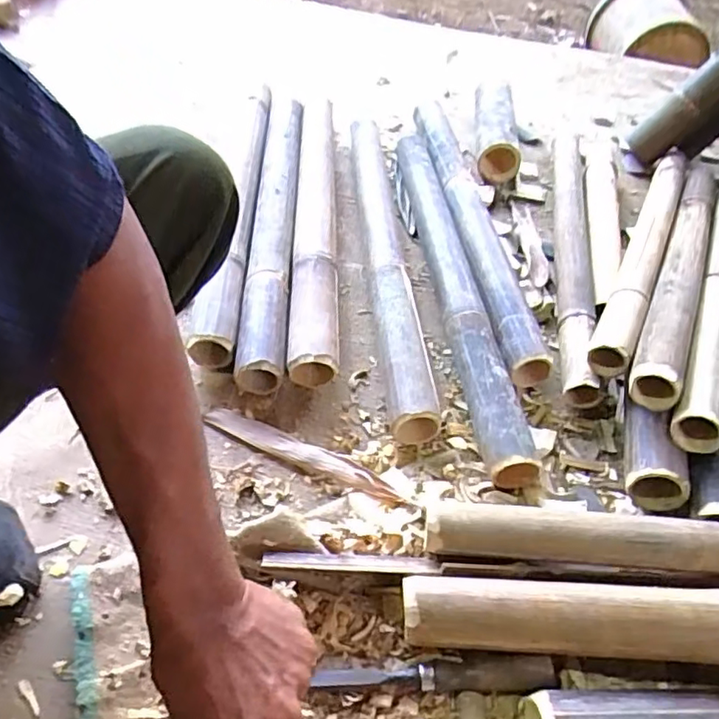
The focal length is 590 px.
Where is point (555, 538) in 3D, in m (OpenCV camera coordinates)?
(0.172, 0.157, 0.516)

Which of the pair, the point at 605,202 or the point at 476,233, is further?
the point at 605,202

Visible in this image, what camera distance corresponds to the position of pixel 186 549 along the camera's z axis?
34.7cm

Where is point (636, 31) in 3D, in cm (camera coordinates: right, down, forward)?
(71.5, -84.6, 151.1)

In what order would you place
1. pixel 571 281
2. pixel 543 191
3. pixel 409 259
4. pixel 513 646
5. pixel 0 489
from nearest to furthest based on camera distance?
pixel 513 646, pixel 0 489, pixel 571 281, pixel 409 259, pixel 543 191

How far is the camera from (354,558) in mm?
541

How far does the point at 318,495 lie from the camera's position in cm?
60.3

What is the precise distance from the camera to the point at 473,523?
52.4cm

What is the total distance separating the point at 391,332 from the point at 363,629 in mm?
319

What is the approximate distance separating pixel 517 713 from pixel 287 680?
0.230 meters

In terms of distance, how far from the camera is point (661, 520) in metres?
0.517

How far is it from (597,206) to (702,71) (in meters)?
0.323

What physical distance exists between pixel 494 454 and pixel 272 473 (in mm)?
228

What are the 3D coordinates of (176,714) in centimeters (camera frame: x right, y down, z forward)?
(-10.7, 20.9, 34.9)

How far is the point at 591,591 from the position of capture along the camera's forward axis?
48.6 centimetres

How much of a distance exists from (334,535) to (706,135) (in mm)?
998

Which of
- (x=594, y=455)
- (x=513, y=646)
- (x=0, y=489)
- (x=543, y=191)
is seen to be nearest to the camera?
(x=513, y=646)

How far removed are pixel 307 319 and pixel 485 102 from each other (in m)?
0.649

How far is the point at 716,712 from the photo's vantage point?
0.443 metres

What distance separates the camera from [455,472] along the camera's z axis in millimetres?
619

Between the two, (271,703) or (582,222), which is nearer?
(271,703)

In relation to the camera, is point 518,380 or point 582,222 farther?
point 582,222

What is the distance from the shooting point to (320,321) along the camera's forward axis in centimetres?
68.9
